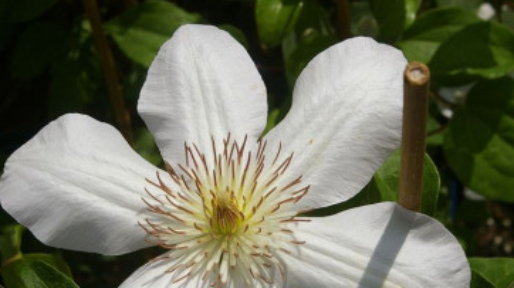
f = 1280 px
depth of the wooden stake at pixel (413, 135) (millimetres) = 331
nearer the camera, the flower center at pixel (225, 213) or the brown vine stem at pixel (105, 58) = flower center
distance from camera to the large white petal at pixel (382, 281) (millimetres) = 364
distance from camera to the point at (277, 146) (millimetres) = 399
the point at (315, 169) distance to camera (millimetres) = 386
